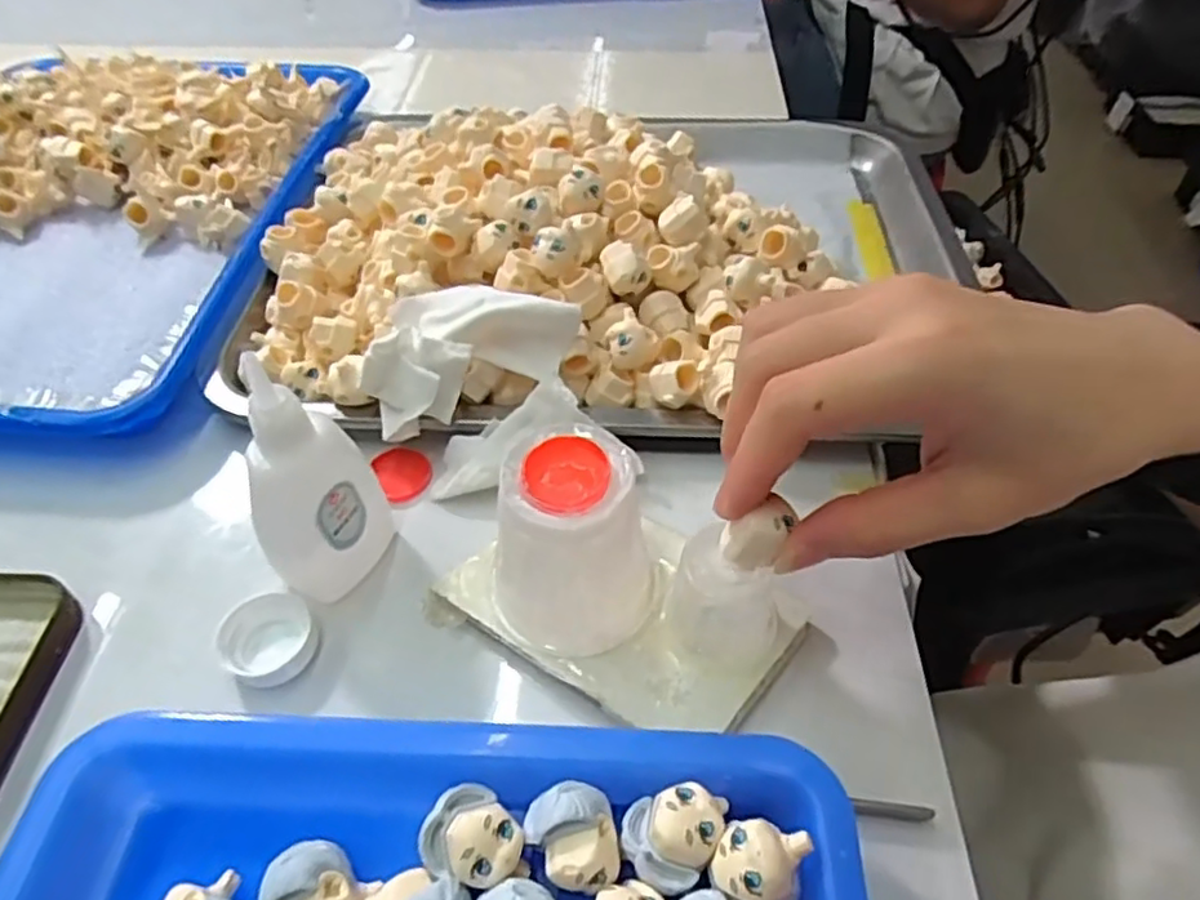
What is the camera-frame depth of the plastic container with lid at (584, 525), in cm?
24.4
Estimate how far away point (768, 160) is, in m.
0.342
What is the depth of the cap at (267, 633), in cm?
25.9
